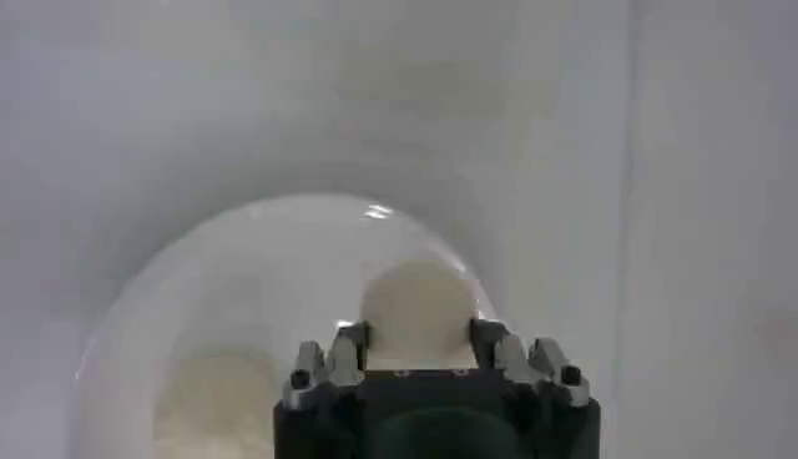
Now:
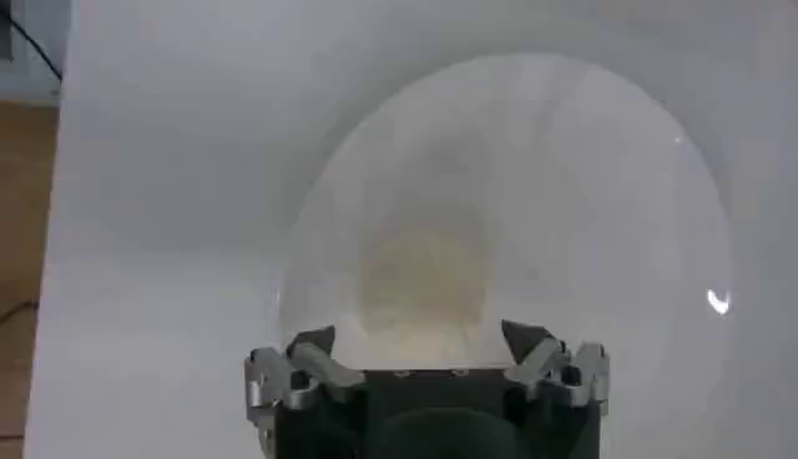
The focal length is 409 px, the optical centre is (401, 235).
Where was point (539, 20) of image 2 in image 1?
[300, 157]
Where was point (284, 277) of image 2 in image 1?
[74, 423]
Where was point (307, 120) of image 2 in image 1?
[89, 276]
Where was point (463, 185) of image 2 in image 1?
[246, 307]
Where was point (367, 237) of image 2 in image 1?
[158, 369]
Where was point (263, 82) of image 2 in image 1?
[41, 252]
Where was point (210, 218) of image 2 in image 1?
out of view
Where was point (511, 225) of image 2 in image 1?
[298, 332]
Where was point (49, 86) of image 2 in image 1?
out of view
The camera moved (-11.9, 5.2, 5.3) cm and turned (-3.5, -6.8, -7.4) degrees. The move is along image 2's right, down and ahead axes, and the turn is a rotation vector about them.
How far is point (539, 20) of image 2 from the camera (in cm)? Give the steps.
Match in image 1: (300, 157)
Lens distortion: small
With the camera's turn undone = (300, 157) rotated by (3.5, 6.8, 7.4) degrees = (361, 123)
Parallax in x = 361 - 539 = -178 px
Pixels from centre = 361 - 401 = -40 px
Depth = (focal length * move right - pixels from centre * move ahead) / parallax = (409 * (-11.9) - (-40) * 5.3) / (-178) = (-4867.1 - (-212)) / (-178) = -4655.1 / (-178) = 26.2 cm
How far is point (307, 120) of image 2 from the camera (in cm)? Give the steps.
Match in image 1: (89, 276)
Lens distortion: small
With the camera's turn undone = (89, 276) rotated by (3.5, 6.8, 7.4) degrees = (159, 214)
Parallax in x = 159 - 307 = -148 px
Pixels from centre = 159 - 401 = -242 px
Depth = (focal length * move right - pixels from centre * move ahead) / parallax = (409 * (-11.9) - (-242) * 5.3) / (-148) = (-4867.1 - (-1282.6)) / (-148) = -3584.5 / (-148) = 24.2 cm
